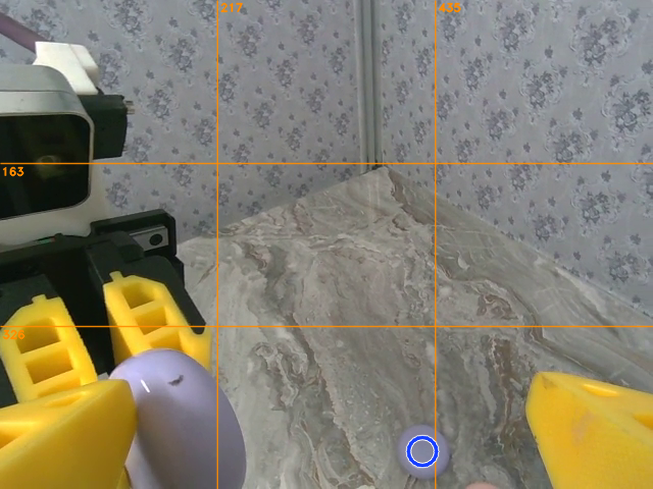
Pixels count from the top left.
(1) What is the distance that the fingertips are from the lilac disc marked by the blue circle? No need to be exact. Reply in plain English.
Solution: The lilac disc marked by the blue circle sits 34 centimeters from the gripper's fingertips.
